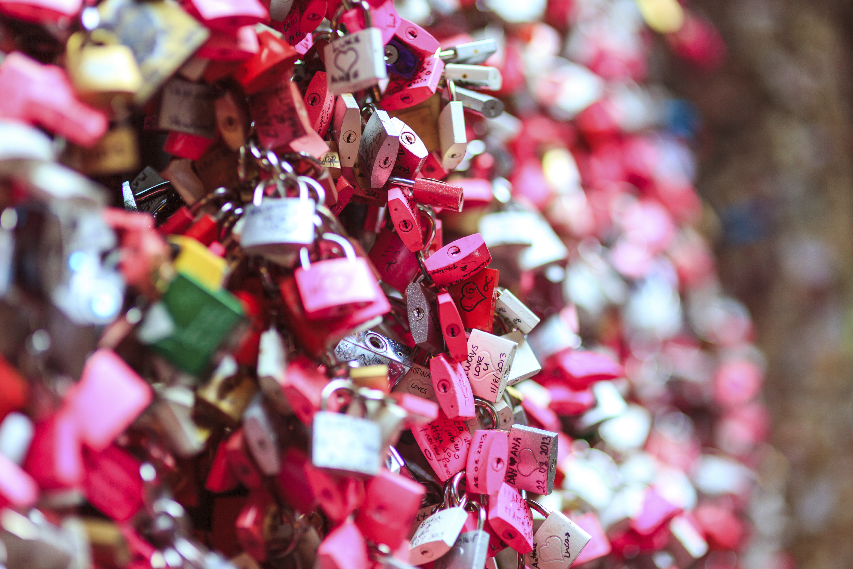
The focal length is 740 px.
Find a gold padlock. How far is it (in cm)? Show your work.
Pixel: (101, 67)
Opposite edges: (71, 35), (132, 98)
Apparent span = sqrt((132 - 71)^2 + (98 - 35)^2) = 88 px
Actual span: about 4.2 cm
Depth = focal length * actual span / apparent span = 740 * 4.2 / 88 = 35.3 cm
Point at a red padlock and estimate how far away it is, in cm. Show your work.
Pixel: (389, 507)
Opposite edges: (374, 542), (403, 476)
Apparent span = sqrt((403 - 374)^2 + (542 - 476)^2) = 72 px
Actual span: about 3.8 cm
Depth = focal length * actual span / apparent span = 740 * 3.8 / 72 = 39.1 cm
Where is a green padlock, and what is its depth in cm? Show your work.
Pixel: (197, 322)
Opposite edges: (181, 368), (208, 289)
Apparent span = sqrt((208 - 181)^2 + (368 - 289)^2) = 83 px
Actual span: about 3.9 cm
Depth = focal length * actual span / apparent span = 740 * 3.9 / 83 = 34.8 cm
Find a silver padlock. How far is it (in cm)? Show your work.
Pixel: (344, 438)
Opposite edges: (322, 390), (362, 477)
Apparent span = sqrt((362 - 322)^2 + (477 - 390)^2) = 96 px
Actual span: about 4.8 cm
Depth = focal length * actual span / apparent span = 740 * 4.8 / 96 = 37.0 cm
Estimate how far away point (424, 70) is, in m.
0.479
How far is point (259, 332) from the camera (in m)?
0.387
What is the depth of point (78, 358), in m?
0.337
